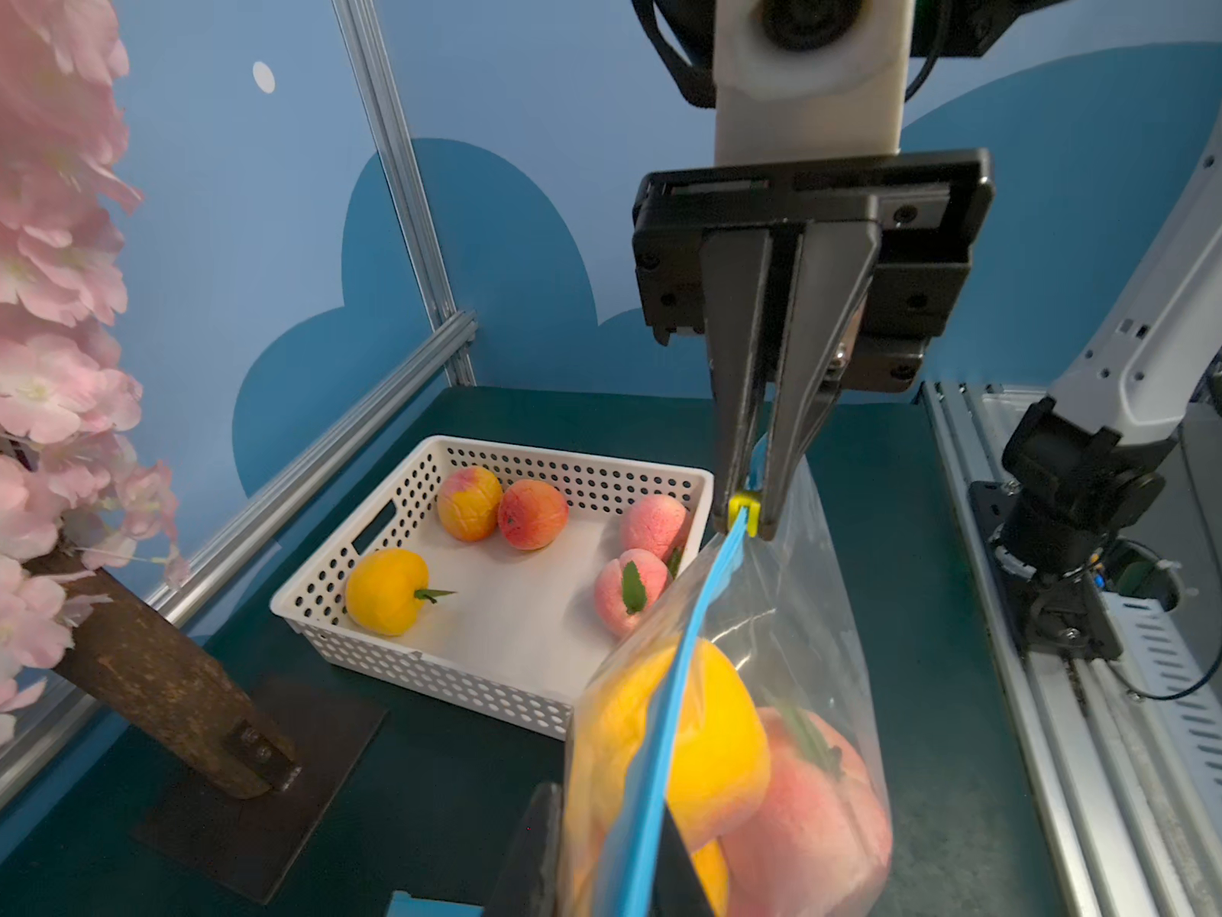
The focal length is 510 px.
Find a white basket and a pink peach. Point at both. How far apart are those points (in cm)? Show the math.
White basket: at (505, 651), depth ≈ 45.4 cm
Pink peach: at (652, 526), depth ≈ 48.3 cm
Offset in the image plane ≈ 16.7 cm
Depth offset = 48.3 - 45.4 = 2.9 cm
Straight-line distance = √(offset in the image plane² + depth offset²) = √(16.7² + 2.9²) = 16.9 cm
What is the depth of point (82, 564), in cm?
24.6
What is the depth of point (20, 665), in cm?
19.8
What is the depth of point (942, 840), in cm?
33.1
